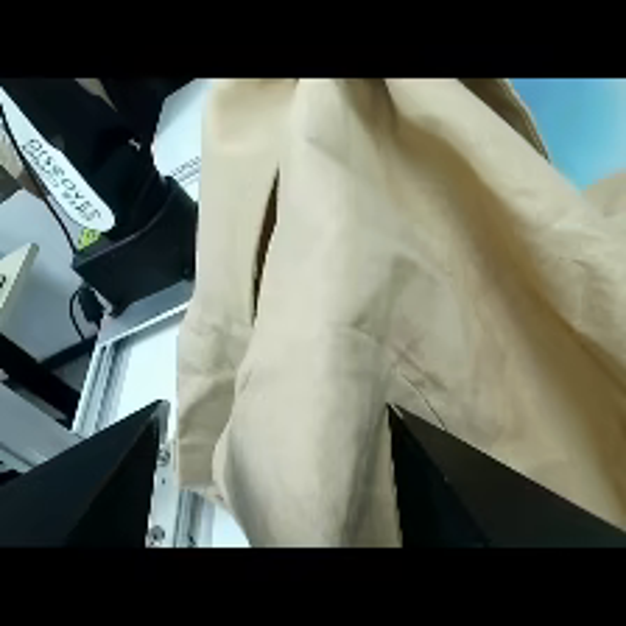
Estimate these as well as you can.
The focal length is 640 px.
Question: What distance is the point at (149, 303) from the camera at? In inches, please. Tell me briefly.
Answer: The distance between the lens and the point at (149, 303) is 28.4 inches.

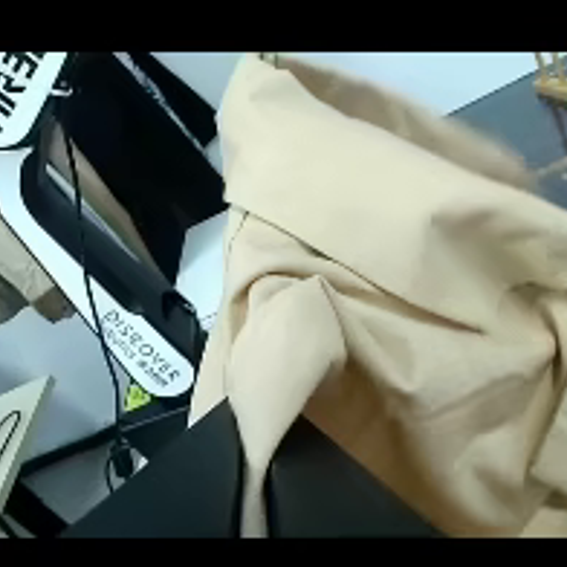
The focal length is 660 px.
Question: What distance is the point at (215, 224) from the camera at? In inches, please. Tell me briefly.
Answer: The distance between the lens and the point at (215, 224) is 47.2 inches.

